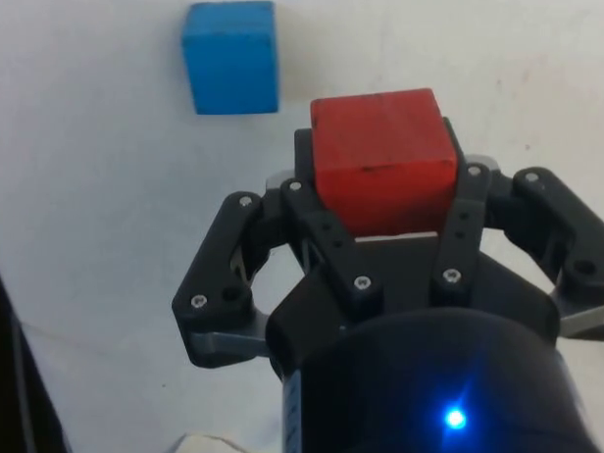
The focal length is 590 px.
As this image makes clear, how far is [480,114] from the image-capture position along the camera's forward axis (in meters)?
0.41

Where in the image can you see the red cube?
[381,157]

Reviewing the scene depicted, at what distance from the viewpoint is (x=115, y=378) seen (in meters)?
0.60

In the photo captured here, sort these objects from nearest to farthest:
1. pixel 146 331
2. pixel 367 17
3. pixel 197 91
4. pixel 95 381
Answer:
1. pixel 197 91
2. pixel 367 17
3. pixel 146 331
4. pixel 95 381

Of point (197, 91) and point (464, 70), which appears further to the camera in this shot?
point (464, 70)

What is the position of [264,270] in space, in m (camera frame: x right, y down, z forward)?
(-0.032, 0.037, 0.507)

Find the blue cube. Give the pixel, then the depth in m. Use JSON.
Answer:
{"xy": [230, 55], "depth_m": 0.333}

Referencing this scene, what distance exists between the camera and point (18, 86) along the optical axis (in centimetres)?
40.1

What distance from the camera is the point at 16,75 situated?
396 millimetres

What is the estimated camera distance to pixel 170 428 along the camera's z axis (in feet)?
2.16

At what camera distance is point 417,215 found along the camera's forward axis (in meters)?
0.19

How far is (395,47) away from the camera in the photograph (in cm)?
38.3

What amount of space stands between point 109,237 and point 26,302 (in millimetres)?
116

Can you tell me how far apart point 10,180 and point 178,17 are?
0.19 meters

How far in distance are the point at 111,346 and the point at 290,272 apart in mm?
200

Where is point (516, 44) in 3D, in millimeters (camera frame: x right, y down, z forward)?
(135, -115, 381)

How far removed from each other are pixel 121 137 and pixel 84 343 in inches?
9.41

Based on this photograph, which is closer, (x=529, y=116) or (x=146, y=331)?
(x=529, y=116)

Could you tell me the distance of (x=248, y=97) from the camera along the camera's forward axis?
1.146ft
